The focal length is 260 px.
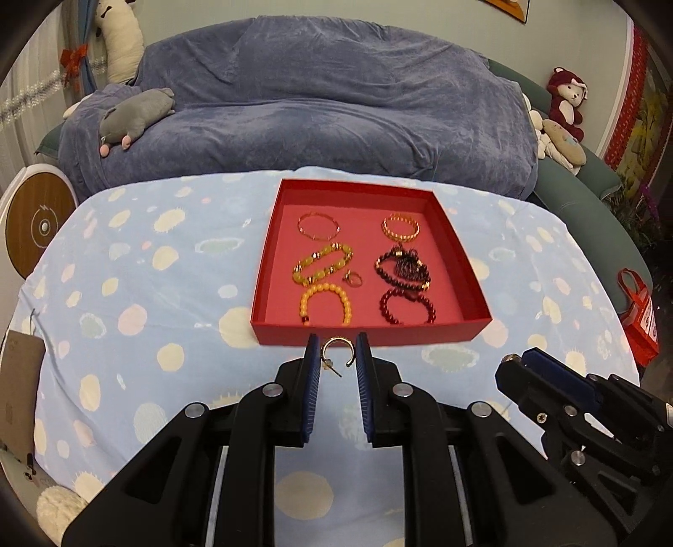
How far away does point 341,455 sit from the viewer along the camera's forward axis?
0.612 ft

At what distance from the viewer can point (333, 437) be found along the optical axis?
19.7 cm

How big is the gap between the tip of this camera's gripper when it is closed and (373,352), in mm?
138

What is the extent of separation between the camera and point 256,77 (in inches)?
36.73

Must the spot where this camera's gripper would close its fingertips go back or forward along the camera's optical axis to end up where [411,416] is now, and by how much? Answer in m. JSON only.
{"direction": "back", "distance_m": 0.065}

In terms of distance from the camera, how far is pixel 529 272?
355 mm

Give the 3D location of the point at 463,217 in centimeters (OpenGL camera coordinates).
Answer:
(23.5, 10.4, -43.4)

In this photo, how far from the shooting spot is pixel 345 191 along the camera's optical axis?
0.39m

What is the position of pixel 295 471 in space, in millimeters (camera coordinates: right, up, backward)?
(-36, -170, -173)

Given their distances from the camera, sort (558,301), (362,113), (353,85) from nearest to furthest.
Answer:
(558,301) < (362,113) < (353,85)

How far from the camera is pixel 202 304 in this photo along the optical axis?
0.27 metres

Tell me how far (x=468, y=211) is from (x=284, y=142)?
634mm

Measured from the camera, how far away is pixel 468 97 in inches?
37.82

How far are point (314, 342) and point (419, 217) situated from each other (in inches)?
13.93

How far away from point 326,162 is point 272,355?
0.76 m

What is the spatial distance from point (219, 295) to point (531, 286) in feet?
1.50

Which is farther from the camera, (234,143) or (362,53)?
(362,53)

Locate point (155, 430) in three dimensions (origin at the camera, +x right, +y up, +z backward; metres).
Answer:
(-0.177, -0.153, -0.170)

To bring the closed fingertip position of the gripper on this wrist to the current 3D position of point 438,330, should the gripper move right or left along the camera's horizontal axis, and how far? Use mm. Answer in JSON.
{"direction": "right", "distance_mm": 99}

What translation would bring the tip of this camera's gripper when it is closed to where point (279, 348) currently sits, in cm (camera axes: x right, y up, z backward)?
(-5.7, -4.1, -11.8)

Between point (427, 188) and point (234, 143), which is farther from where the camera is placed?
point (234, 143)

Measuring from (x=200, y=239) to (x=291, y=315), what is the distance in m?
0.19

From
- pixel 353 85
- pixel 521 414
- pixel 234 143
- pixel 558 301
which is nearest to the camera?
pixel 521 414

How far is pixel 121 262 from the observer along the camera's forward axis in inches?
11.45

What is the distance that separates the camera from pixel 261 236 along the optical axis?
34.9 cm

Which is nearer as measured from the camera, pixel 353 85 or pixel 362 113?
pixel 362 113

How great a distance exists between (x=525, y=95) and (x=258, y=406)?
215.7 cm
